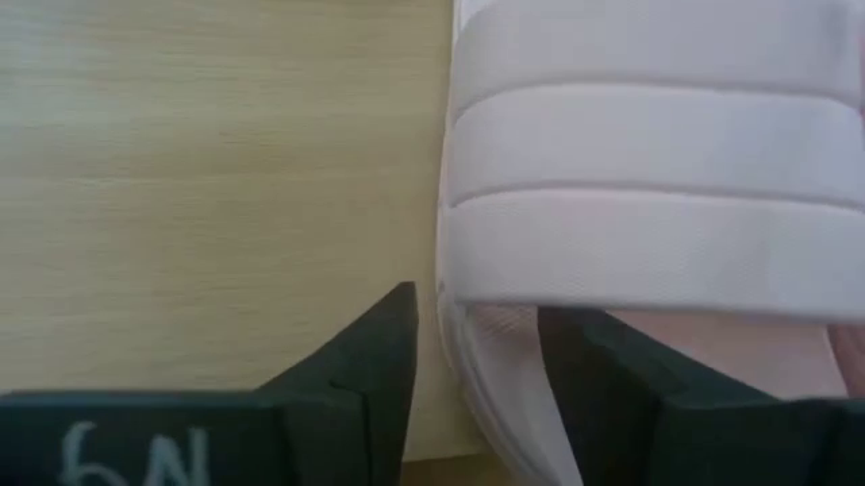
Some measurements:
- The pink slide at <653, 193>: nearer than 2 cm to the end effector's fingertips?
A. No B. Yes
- A
